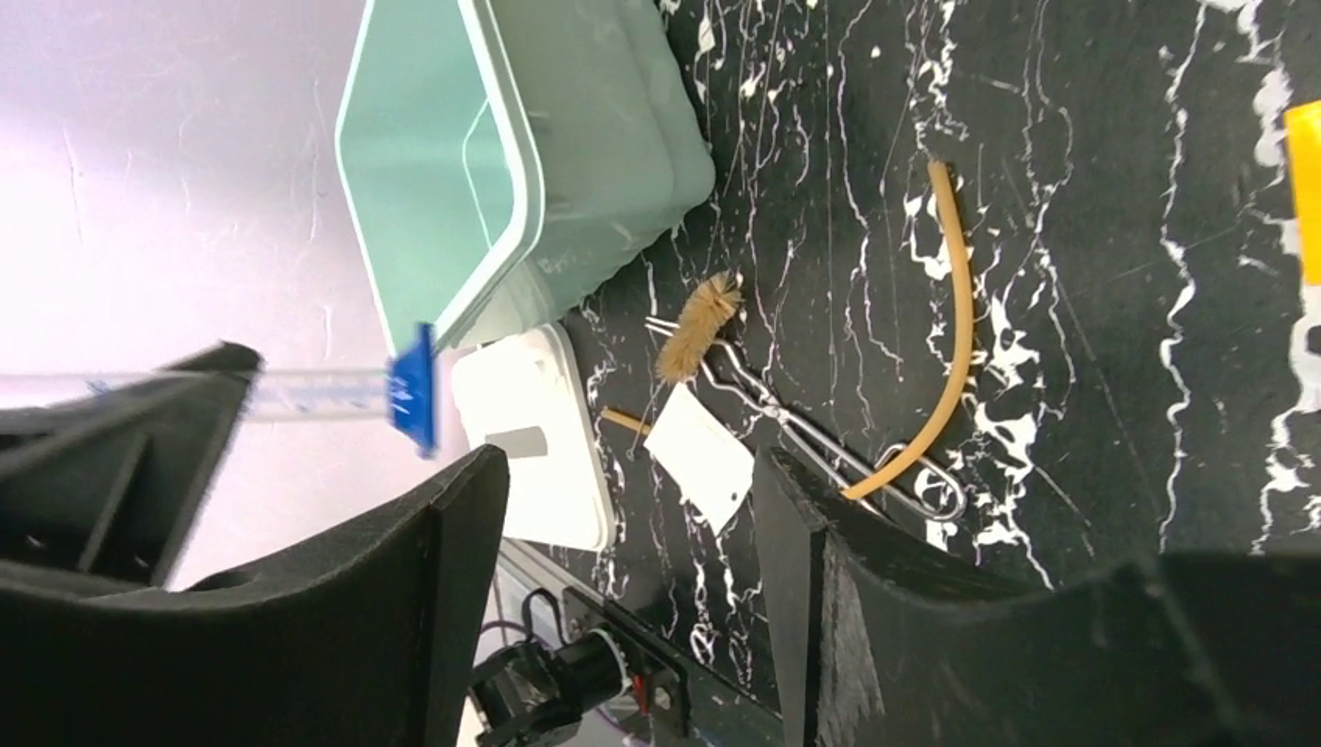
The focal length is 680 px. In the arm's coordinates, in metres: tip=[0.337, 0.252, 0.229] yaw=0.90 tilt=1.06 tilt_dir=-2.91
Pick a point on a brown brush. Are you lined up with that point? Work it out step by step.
Brown brush: at (712, 302)
Where the gripper would land if lowered straight down: (1070, 330)
Offset right in the image ~ -0.192 m
Offset up in the image ~ -0.016 m, after correcting for the viewing angle (in raw pixels, the point is above the landing spot)
Image right, in the arm's axes = (cos(yaw), sin(yaw)) = (cos(0.90), sin(0.90)) = (0.622, 0.783)
Image up, in the arm's axes = (-sin(yaw), cos(yaw)) = (-0.783, 0.622)
Move = offset right * image right + offset up * image up = -0.192 * (0.622, 0.783) + (-0.016) * (-0.783, 0.622) = (-0.107, -0.160) m
Target = tip + move = (0.337, 0.252) + (-0.107, -0.160) = (0.230, 0.092) m
Length of the move = sqrt((-0.107)**2 + (-0.160)**2) = 0.192 m
Lined up (within 0.02 m)? 0.192 >= 0.02, so no
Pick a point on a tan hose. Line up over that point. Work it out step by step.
Tan hose: at (947, 209)
Where the gripper would land if lowered straight down: (1070, 330)
Offset right in the image ~ -0.055 m
Offset up in the image ~ 0.046 m
Image right, in the arm's axes = (cos(yaw), sin(yaw)) = (cos(0.90), sin(0.90)) = (0.622, 0.783)
Image up, in the arm's axes = (-sin(yaw), cos(yaw)) = (-0.783, 0.622)
Move = offset right * image right + offset up * image up = -0.055 * (0.622, 0.783) + 0.046 * (-0.783, 0.622) = (-0.070, -0.014) m
Target = tip + move = (0.337, 0.252) + (-0.070, -0.014) = (0.267, 0.238) m
Length of the move = sqrt((-0.070)**2 + (-0.014)**2) = 0.071 m
Lined up to begin with (within 0.02 m)? 0.071 >= 0.02, so no
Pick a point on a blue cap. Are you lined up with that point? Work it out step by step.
Blue cap: at (410, 380)
Where the gripper would land if lowered straight down: (1070, 330)
Offset right in the image ~ -0.149 m
Offset up in the image ~ -0.018 m
Image right, in the arm's axes = (cos(yaw), sin(yaw)) = (cos(0.90), sin(0.90)) = (0.622, 0.783)
Image up, in the arm's axes = (-sin(yaw), cos(yaw)) = (-0.783, 0.622)
Move = offset right * image right + offset up * image up = -0.149 * (0.622, 0.783) + (-0.018) * (-0.783, 0.622) = (-0.079, -0.128) m
Target = tip + move = (0.337, 0.252) + (-0.079, -0.128) = (0.258, 0.124) m
Length of the move = sqrt((-0.079)**2 + (-0.128)**2) = 0.150 m
Lined up (within 0.02 m)? 0.150 >= 0.02, so no
